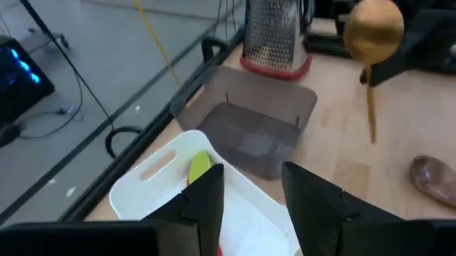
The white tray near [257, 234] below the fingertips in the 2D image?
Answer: yes
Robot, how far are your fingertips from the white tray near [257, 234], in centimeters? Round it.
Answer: approximately 22 cm
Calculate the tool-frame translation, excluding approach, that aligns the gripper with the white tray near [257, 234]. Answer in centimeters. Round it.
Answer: right 2 cm, down 17 cm
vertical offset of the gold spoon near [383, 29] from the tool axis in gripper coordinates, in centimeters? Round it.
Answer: up 7 cm
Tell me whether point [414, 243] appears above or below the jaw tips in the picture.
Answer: below
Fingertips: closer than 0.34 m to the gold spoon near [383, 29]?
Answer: yes
